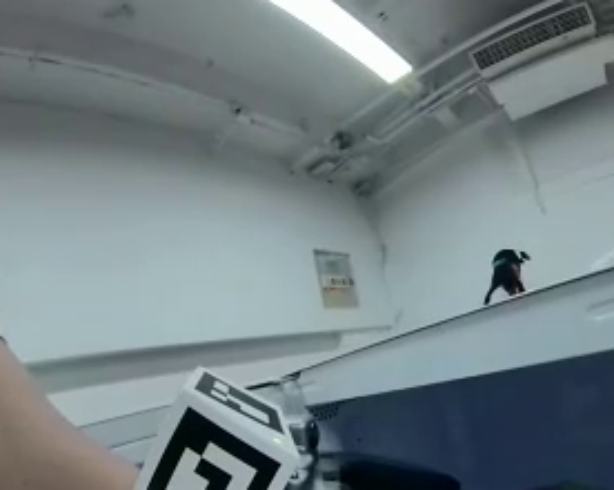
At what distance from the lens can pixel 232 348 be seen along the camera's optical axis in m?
2.463

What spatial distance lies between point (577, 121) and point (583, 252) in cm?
115.3

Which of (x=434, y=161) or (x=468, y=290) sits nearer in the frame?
(x=468, y=290)

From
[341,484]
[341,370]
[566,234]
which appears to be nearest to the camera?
[341,484]

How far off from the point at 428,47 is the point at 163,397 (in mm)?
3089

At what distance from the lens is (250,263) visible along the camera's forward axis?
2767 millimetres

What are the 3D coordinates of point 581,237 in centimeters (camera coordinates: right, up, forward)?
(205.5, 20.2, 208.1)

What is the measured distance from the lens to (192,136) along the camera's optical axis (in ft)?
9.448

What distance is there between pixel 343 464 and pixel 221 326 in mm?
2345

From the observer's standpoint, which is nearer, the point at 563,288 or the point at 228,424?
the point at 563,288

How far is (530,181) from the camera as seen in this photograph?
8.180 feet

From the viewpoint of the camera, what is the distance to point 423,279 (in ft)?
10.511

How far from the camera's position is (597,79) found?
1.954 meters

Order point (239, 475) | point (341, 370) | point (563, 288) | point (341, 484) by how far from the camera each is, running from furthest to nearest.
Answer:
point (341, 370) > point (341, 484) > point (239, 475) > point (563, 288)

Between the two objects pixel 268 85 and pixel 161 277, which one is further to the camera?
pixel 268 85

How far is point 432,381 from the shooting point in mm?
164

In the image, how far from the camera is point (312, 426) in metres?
0.212

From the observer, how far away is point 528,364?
114 mm

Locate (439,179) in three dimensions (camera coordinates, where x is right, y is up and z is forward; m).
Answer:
(1.220, 0.690, 3.224)

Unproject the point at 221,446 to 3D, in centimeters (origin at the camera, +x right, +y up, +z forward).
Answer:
(-4.7, -8.9, 15.2)

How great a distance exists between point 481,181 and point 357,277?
4.895ft

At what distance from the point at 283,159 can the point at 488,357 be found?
3.354m

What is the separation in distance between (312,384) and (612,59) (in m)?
2.951
